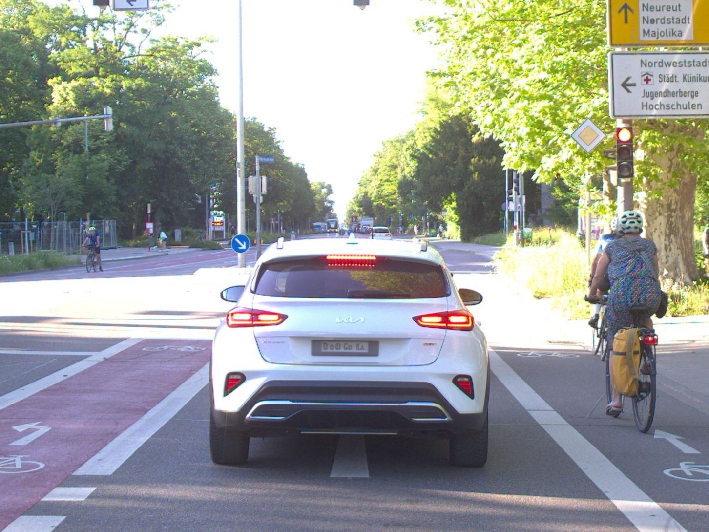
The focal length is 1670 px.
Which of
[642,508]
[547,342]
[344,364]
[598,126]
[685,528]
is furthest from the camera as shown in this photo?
[598,126]

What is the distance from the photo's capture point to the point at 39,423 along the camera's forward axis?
13458 mm

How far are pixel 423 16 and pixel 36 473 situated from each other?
20.8 metres

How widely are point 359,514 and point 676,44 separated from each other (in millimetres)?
18389

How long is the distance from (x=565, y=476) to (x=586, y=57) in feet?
58.1

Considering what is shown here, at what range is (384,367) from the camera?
33.7ft

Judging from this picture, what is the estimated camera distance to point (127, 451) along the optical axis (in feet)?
38.4

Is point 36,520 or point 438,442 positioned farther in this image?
point 438,442

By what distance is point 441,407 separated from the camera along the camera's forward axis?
1025cm

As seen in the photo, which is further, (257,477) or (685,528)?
(257,477)

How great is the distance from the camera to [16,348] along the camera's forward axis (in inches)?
840

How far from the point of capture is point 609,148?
2642 cm

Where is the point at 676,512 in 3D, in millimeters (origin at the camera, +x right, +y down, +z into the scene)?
(1827, 1390, 9470)

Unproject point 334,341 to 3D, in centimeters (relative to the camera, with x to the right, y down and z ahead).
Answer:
(-12, 46, 1024)

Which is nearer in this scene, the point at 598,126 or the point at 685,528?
the point at 685,528

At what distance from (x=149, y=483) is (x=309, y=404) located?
1091mm

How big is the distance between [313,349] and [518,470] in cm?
170

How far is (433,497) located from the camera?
9864 mm

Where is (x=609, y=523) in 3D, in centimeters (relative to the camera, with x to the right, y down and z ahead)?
(138, 139, 906)

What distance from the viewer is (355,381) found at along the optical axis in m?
10.2

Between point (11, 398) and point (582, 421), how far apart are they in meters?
5.15

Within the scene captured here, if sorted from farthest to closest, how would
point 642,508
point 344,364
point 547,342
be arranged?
point 547,342 > point 344,364 > point 642,508

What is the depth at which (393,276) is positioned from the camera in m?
10.7
